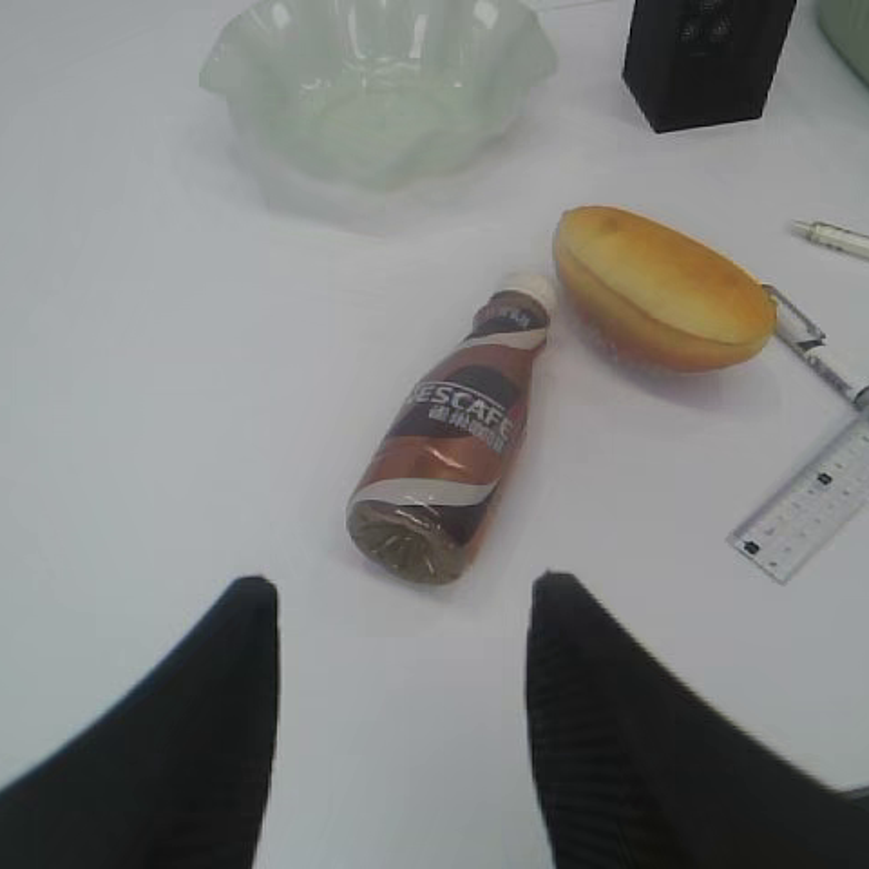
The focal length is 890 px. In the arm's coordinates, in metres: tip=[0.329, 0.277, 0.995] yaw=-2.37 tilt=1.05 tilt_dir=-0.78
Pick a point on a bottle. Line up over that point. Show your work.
Bottle: pixel (453, 446)
Going straight down, the gripper lands: below the image
Error right in the image ~ 0.018 m
Error up in the image ~ 0.166 m
Image right, in the arm's axes = (cos(yaw), sin(yaw)) = (cos(-2.37), sin(-2.37)) = (-0.717, -0.697)
Image up, in the arm's axes = (-sin(yaw), cos(yaw)) = (0.697, -0.717)
Move = error right * image right + error up * image up = 0.018 * (-0.717, -0.697) + 0.166 * (0.697, -0.717) = (0.103, -0.132) m
Goal = tip + move = (0.329, 0.277) + (0.103, -0.132) = (0.432, 0.145) m
Distance to move = sqrt(0.103**2 + (-0.132)**2) = 0.167 m
Lined up to begin with (within 0.02 m)? 0.167 >= 0.02, so no
